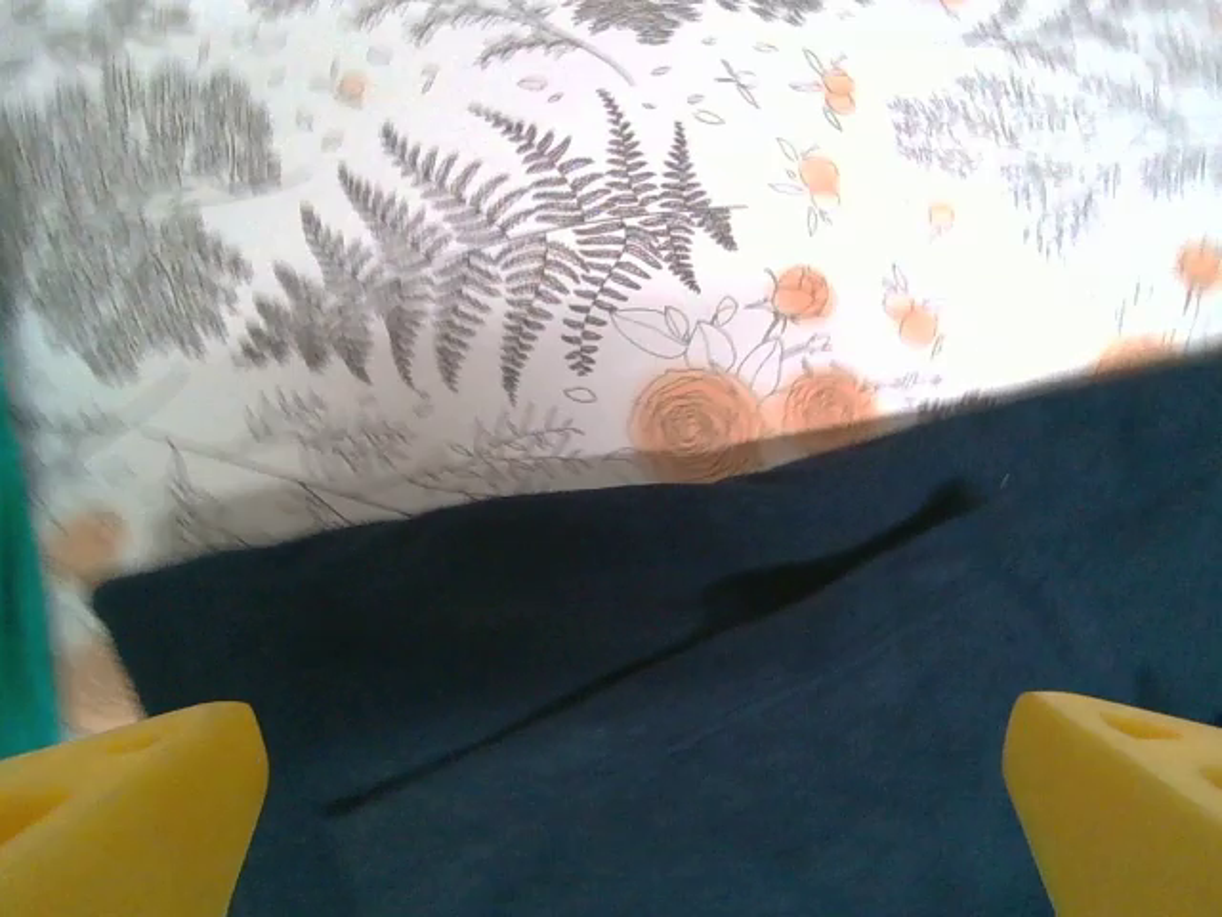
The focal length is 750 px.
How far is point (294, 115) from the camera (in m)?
0.238
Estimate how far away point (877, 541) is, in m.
0.209
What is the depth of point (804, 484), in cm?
20.9
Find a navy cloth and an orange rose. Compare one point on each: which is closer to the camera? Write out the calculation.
Navy cloth: pixel (722, 698), depth ≈ 18.6 cm
Orange rose: pixel (694, 425), depth ≈ 22.4 cm
Compare the depths: 18.6 < 22.4
Closer to the camera: navy cloth
